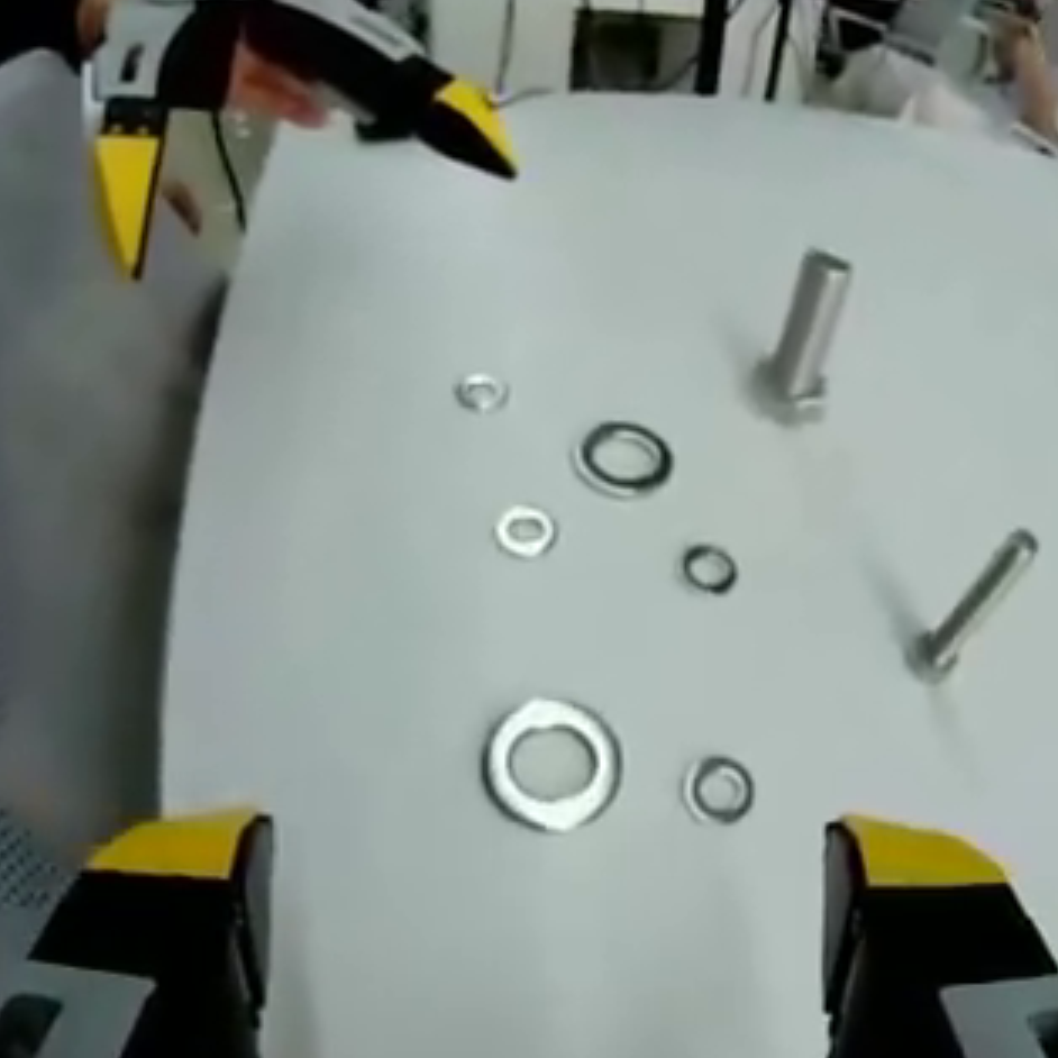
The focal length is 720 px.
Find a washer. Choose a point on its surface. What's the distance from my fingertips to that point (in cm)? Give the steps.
Where the fingertips would meet: at (539, 841), depth ≈ 12.5 cm
Washer: at (554, 817), depth ≈ 16.5 cm
Ahead = object depth - fingertip depth = 16.5 - 12.5 = 4.0 cm
Right of the fingertips ≈ 0.5 cm
Down from the fingertips ≈ 1.3 cm
Straight-line distance = sqrt(ahead^2 + right^2 + down^2) = sqrt(4.0^2 + 0.5^2 + 1.3^2) = 4.2 cm
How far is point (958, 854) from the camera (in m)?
0.080
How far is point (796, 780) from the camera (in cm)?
17.0
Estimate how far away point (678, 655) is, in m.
0.196
